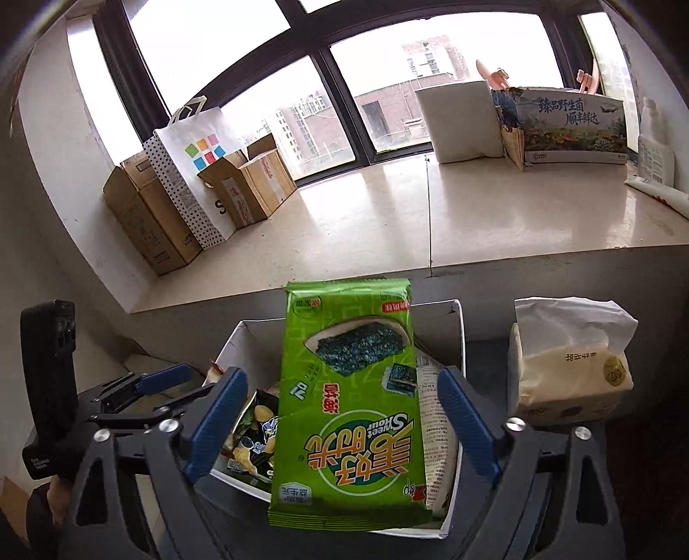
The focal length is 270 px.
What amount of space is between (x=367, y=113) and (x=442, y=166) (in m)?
0.319

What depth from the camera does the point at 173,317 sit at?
0.551 m

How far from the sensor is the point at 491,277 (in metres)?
0.252

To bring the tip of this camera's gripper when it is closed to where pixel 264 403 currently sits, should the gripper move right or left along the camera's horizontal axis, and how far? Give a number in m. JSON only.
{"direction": "left", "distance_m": 0.094}

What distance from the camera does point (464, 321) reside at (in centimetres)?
30.5

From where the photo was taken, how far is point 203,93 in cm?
62.6

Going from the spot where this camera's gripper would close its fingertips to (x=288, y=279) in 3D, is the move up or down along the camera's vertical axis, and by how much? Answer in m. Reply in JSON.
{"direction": "up", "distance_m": 0.063}

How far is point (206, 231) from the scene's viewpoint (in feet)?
2.224

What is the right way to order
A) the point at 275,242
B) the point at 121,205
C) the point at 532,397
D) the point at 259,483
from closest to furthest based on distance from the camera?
the point at 532,397, the point at 259,483, the point at 275,242, the point at 121,205

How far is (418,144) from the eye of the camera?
65.2 centimetres

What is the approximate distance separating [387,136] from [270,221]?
1.397 feet

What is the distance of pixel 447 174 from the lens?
1.498 ft

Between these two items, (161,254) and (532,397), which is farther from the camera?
(161,254)

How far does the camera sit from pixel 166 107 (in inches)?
27.43

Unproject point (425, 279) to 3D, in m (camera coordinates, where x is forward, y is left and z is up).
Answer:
(0.283, -0.095, 0.021)

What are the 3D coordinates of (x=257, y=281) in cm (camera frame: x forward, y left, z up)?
(41.1, 13.1, 2.7)

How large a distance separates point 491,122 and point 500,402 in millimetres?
520

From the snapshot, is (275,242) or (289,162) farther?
(289,162)

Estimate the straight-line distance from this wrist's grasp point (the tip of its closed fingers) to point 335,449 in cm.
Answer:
4.0

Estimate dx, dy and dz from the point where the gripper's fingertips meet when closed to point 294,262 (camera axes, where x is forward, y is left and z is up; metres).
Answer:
(0.275, 0.070, 0.091)

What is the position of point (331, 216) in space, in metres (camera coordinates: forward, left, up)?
(0.496, 0.015, 0.158)

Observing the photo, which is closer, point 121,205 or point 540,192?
point 540,192

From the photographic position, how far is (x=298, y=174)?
2.704ft

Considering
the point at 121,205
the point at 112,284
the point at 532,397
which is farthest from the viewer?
the point at 112,284

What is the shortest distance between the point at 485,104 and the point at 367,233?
0.391 m

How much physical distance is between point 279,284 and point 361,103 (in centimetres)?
61.1

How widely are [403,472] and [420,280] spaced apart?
225 millimetres
